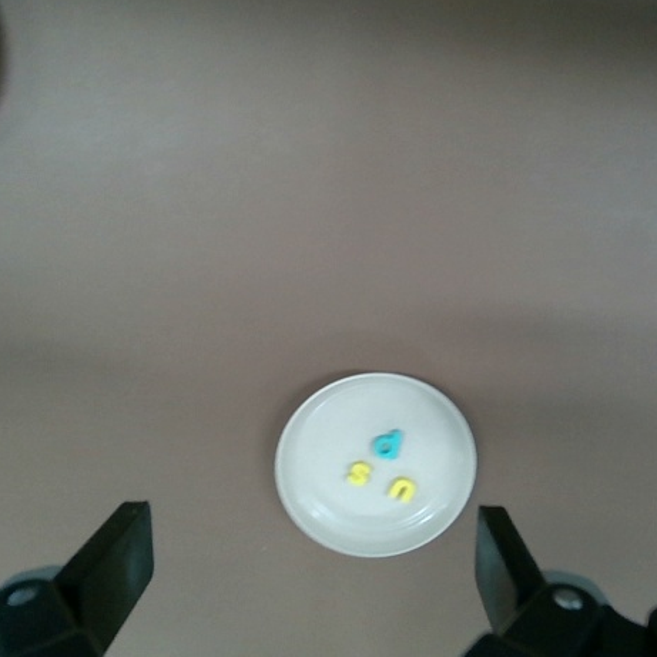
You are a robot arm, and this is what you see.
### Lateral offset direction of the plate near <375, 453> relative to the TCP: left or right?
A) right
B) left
A

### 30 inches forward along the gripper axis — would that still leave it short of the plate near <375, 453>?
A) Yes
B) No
B

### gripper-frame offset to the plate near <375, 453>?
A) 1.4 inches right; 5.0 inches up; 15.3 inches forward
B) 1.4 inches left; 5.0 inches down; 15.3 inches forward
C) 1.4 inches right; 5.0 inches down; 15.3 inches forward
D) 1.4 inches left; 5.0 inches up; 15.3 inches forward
C

